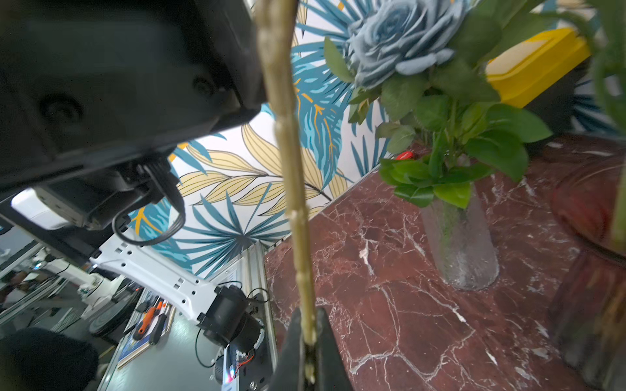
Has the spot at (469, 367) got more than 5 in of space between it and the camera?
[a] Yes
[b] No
a
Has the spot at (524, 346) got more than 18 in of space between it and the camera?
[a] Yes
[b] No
b
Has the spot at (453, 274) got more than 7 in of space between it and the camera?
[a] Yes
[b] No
a
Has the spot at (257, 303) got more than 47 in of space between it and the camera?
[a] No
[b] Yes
a
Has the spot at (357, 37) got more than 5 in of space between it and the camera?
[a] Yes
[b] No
a
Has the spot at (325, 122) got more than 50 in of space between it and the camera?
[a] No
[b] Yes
a
